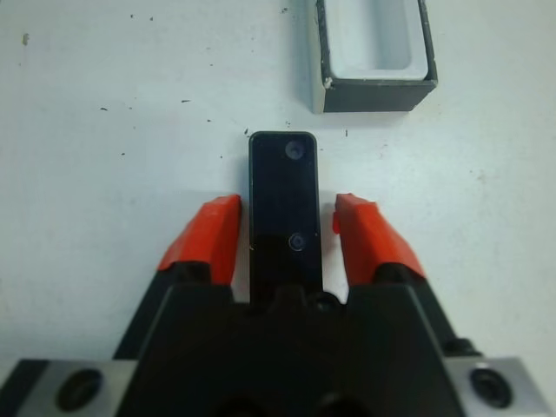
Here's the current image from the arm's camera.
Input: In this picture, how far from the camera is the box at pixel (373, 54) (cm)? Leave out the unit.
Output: 12.0
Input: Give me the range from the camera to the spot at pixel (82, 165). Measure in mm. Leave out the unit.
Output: 112
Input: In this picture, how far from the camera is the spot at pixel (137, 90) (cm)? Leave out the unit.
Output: 11.7
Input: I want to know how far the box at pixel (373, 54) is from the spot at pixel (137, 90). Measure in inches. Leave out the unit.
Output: 4.3
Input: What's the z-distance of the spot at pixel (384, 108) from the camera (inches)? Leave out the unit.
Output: 4.7
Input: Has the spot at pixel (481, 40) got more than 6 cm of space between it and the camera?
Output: yes
